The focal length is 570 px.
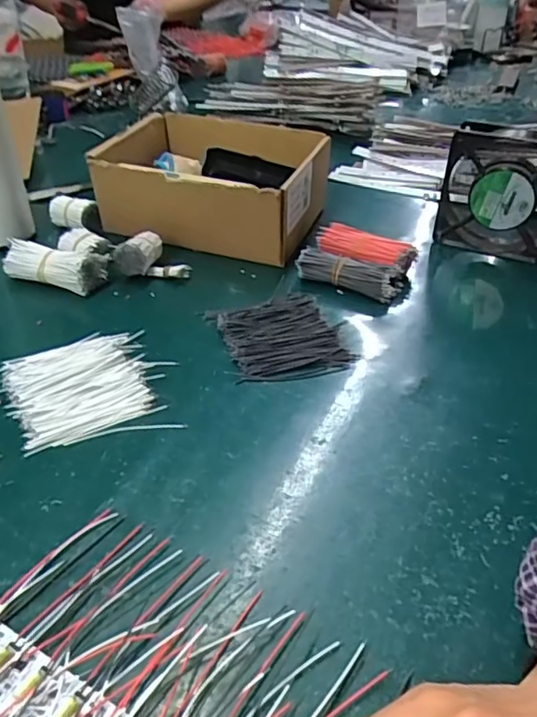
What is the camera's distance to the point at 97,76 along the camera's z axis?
45.41 inches

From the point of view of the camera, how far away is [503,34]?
5.197 feet

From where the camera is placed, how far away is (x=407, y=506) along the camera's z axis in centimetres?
34.7

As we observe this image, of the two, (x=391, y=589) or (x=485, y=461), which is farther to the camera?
(x=485, y=461)

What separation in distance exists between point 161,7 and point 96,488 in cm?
242.5

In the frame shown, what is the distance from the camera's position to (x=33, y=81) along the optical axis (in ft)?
4.314

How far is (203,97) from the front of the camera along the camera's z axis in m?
1.132

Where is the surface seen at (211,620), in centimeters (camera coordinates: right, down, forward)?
(-2.9, 13.4, 29.1)

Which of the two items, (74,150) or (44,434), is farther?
(74,150)

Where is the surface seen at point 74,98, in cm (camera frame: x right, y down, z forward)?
(-36.5, -48.9, 106.6)

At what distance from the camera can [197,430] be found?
40.1cm

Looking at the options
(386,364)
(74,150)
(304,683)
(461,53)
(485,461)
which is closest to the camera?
(304,683)

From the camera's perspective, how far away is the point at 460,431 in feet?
1.298

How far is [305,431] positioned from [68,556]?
0.561 ft

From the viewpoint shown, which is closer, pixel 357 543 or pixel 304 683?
pixel 304 683

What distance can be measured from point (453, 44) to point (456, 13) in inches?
6.56

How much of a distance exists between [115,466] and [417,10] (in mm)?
1981

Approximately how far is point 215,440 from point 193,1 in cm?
262.6

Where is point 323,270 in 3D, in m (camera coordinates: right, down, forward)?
(0.053, -0.085, 0.548)

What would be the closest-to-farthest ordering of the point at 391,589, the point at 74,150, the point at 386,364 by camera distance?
the point at 391,589, the point at 386,364, the point at 74,150

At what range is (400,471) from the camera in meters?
0.369

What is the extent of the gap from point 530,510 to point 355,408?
0.130 m

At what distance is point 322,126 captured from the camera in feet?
3.333
